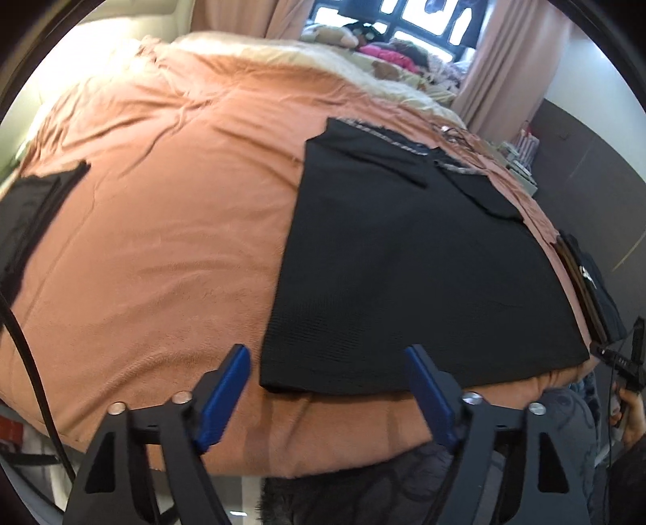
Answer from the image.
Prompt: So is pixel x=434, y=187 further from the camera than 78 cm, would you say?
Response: Nope

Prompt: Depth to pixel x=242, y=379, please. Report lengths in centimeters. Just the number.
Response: 9.6

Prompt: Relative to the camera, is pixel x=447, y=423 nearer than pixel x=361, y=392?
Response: Yep

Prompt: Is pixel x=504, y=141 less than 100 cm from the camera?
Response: Nope

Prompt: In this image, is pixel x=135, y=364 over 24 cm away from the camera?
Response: Nope

